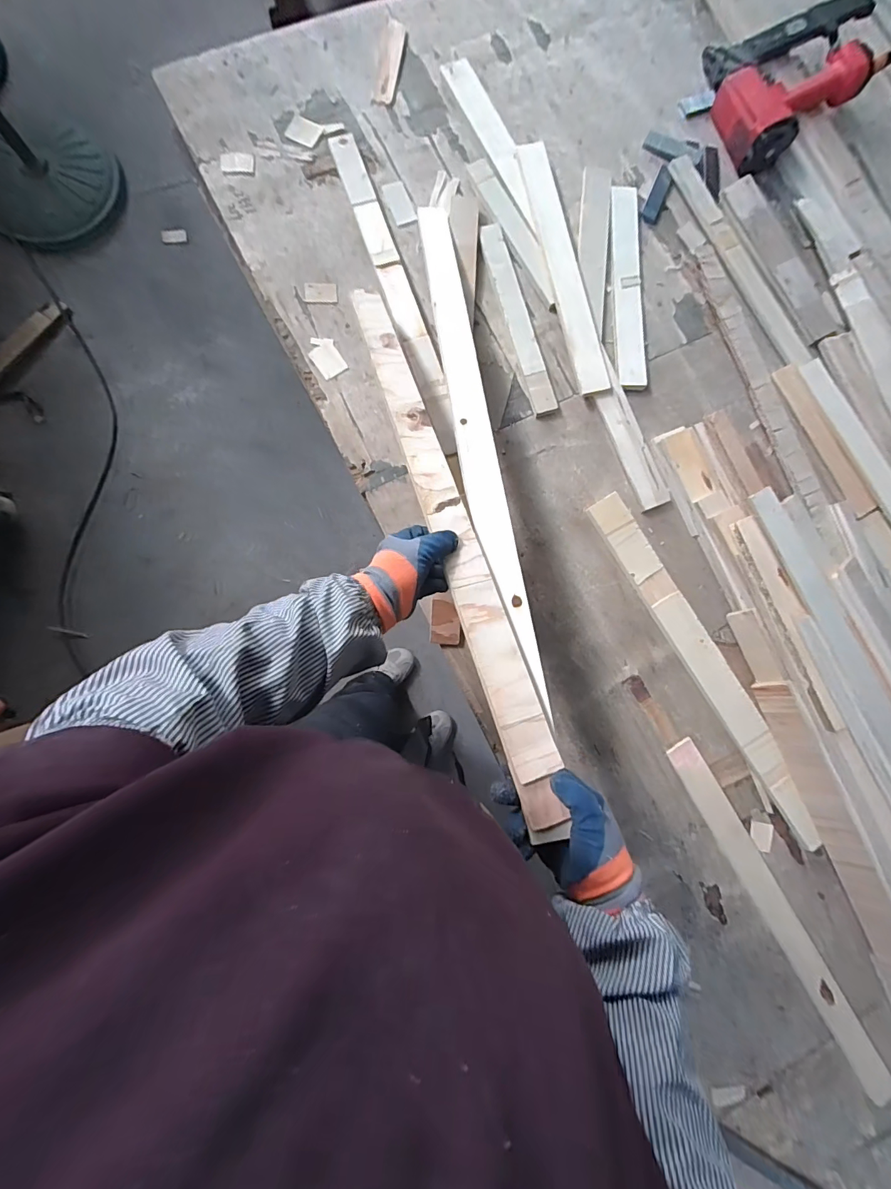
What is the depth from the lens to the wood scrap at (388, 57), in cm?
78.8
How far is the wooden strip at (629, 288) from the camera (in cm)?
78.3
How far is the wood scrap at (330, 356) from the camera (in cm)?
73.2
